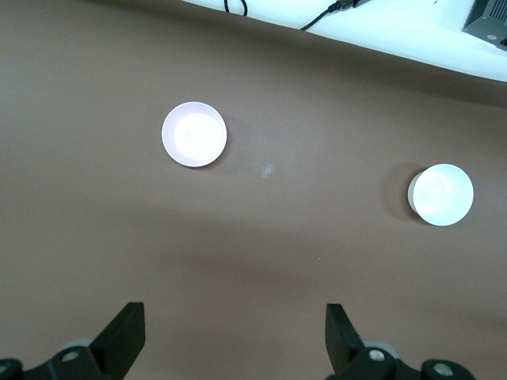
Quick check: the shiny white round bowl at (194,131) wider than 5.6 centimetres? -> Yes.
